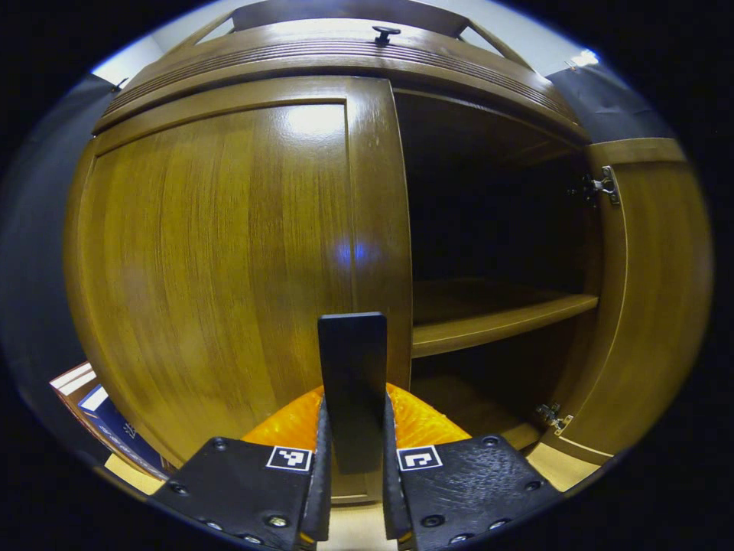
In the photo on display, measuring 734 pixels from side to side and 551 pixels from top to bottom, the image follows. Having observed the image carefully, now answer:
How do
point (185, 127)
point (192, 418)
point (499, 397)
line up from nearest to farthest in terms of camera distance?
1. point (185, 127)
2. point (192, 418)
3. point (499, 397)

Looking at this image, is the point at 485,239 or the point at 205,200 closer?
the point at 205,200

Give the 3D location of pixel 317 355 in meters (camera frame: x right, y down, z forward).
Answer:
(-0.030, 0.055, 0.138)

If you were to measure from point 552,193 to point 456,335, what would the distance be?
0.926 feet

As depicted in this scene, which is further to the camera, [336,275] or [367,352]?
[336,275]

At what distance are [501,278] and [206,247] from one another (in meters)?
0.41

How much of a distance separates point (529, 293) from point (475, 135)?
0.708ft

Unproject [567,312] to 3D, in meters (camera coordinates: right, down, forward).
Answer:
(0.188, 0.038, 0.169)

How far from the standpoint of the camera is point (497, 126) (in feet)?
0.57

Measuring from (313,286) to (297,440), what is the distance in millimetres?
90

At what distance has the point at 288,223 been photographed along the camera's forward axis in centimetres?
12.5

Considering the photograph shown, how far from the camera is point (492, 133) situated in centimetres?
19.3

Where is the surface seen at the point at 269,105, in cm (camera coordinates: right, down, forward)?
(-6.0, -12.1, 10.8)

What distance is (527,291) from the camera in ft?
0.88

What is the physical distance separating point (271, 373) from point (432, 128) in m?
0.28

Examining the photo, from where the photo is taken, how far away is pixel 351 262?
134mm

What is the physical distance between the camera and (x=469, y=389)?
42.7 cm

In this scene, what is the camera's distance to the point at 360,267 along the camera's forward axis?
0.13m

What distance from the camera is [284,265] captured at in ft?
0.42

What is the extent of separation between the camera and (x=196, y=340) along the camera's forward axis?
0.12 m

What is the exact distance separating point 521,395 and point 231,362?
43.9 centimetres

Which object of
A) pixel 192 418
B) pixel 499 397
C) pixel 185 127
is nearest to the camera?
pixel 185 127
